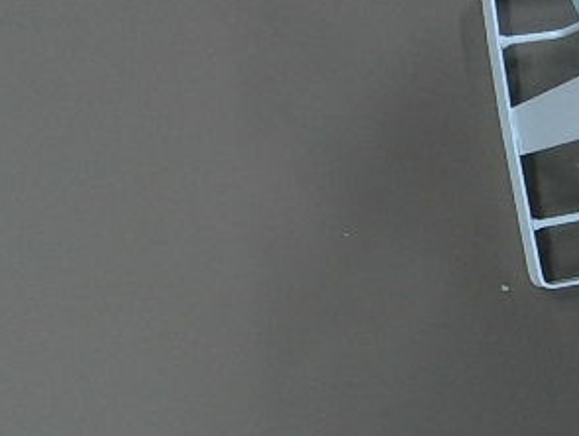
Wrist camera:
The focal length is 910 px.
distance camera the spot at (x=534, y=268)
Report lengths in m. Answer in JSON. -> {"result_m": 0.386}
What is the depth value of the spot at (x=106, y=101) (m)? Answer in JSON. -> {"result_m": 0.387}
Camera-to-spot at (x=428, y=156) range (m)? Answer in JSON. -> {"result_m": 0.392}
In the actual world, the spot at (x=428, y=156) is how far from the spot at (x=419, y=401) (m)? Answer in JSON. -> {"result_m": 0.104}
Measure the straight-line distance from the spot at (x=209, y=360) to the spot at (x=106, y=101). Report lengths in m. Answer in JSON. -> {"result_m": 0.119}
